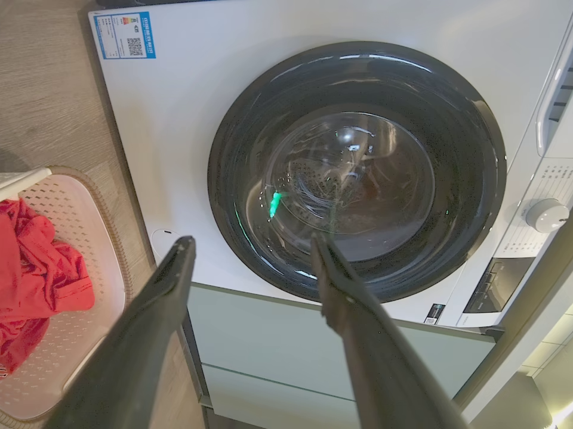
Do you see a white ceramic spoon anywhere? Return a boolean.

false

